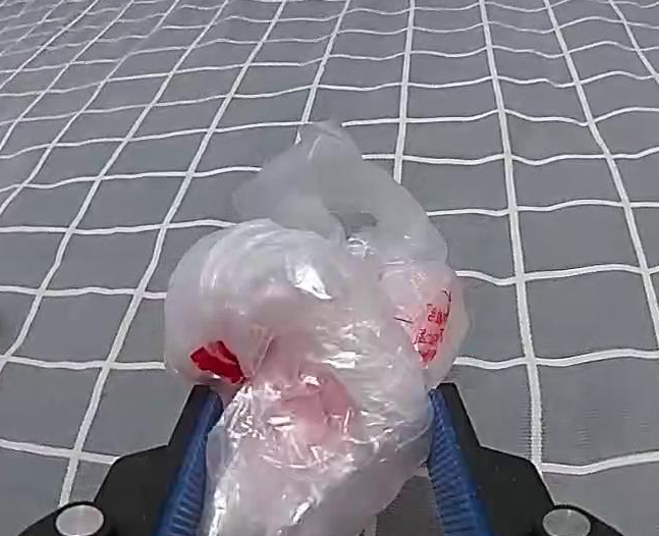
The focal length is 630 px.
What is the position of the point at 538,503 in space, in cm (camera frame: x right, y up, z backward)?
(2.9, -3.3, -8.1)

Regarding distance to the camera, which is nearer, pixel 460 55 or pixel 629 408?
pixel 629 408

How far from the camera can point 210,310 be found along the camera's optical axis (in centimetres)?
10.0

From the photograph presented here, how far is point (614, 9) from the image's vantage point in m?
0.38

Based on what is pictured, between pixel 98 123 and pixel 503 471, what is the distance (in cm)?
32.6

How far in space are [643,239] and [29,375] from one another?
9.58 inches

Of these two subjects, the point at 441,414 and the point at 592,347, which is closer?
the point at 441,414

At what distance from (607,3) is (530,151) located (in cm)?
20.1

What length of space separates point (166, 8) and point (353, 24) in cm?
17.6

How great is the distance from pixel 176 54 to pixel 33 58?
144 mm

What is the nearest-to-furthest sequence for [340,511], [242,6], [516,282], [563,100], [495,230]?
[340,511]
[516,282]
[495,230]
[563,100]
[242,6]

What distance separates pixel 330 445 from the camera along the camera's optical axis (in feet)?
0.32

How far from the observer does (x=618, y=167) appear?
25.9 cm

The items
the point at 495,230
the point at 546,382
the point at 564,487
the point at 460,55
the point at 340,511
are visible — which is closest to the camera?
the point at 340,511

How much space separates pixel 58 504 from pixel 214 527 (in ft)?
0.38

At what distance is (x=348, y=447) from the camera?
0.10 m

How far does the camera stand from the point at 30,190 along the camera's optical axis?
0.31m

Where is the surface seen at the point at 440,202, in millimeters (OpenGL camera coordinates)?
(46, 27, -255)

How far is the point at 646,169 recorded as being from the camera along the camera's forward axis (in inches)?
10.01

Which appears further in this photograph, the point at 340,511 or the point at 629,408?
the point at 629,408

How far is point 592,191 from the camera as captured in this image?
25.0 centimetres

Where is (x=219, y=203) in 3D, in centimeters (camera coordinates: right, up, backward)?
(-4.9, 2.9, -27.5)

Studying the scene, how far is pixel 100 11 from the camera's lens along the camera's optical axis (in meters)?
0.50
